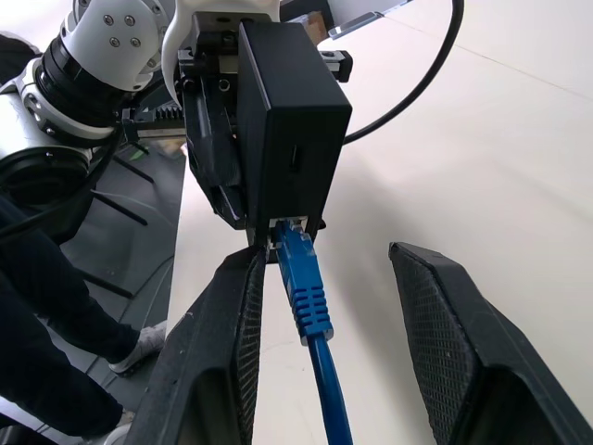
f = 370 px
| farther item, pixel (313,330) vs pixel (44,124) | Pixel (44,124) |
| pixel (58,156) minus pixel (201,19) depth | 9.7 cm |
| line length pixel (44,124) to pixel (201,19) | 14.7 cm |
| nearest to cam (pixel (210,37)|pixel (322,374)) | Pixel (322,374) |
| pixel (271,208) depth (from camera) | 10.3 cm |
